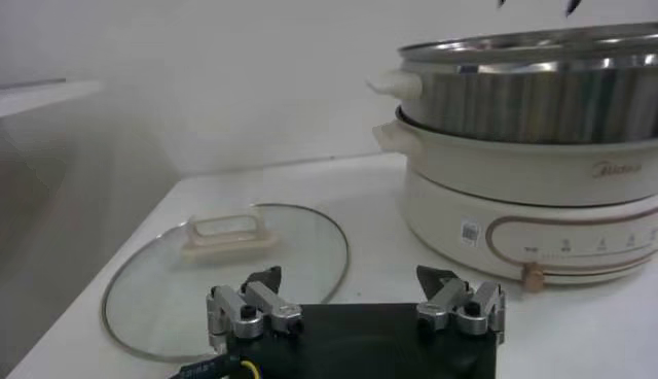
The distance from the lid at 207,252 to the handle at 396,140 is 25.9 centimeters.
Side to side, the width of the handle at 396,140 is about 2.8 centimeters.
